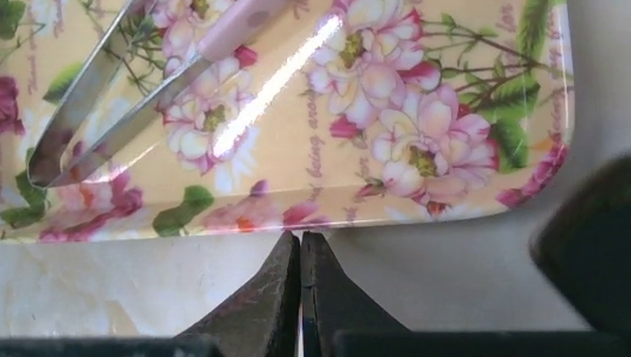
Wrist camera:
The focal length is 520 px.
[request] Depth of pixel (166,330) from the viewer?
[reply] It's roughly 18.3 centimeters from the lens.
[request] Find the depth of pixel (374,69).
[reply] That's 14.6 centimeters.
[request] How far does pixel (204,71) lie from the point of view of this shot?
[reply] It's about 16.9 centimeters away.
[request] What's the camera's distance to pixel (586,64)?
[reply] About 12.8 centimeters from the camera.
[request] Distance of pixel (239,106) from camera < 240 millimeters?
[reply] Yes.
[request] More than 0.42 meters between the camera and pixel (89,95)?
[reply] No.
